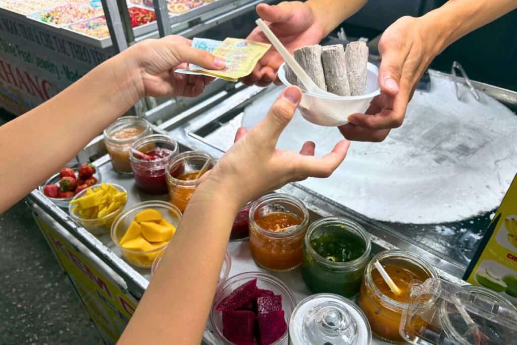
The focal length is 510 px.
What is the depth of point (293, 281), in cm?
67.3
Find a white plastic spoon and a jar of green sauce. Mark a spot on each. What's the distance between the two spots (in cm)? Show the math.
White plastic spoon: pixel (292, 61), depth ≈ 60.9 cm
Jar of green sauce: pixel (335, 256), depth ≈ 63.2 cm
Difference across the image ≈ 24.4 cm
Depth difference = 63.2 − 60.9 = 2.3 cm
Total distance = √(difference across the image² + depth difference²) = √(24.4² + 2.3²) = 24.5 cm
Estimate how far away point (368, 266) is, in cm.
60.2
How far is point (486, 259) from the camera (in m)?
0.582
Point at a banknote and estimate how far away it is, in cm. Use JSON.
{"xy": [233, 57], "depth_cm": 71.3}
